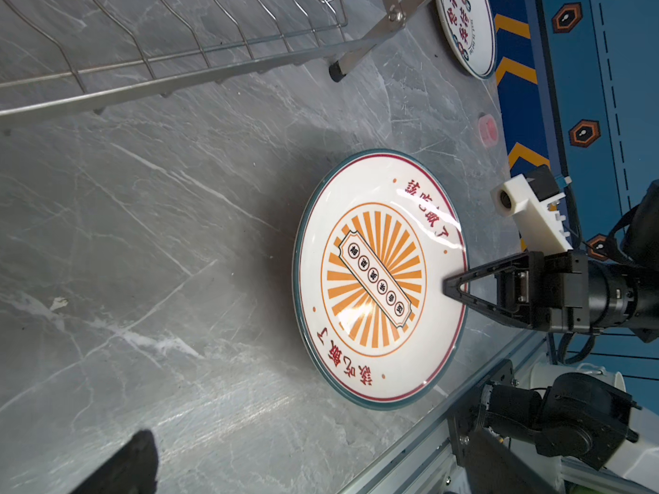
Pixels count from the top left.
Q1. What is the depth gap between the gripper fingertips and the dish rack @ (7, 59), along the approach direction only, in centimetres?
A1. 13.4 cm

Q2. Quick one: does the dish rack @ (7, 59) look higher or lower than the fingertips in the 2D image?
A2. Higher

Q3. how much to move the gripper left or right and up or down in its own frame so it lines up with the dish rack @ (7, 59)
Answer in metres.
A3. Left: 0.157 m, up: 0.104 m

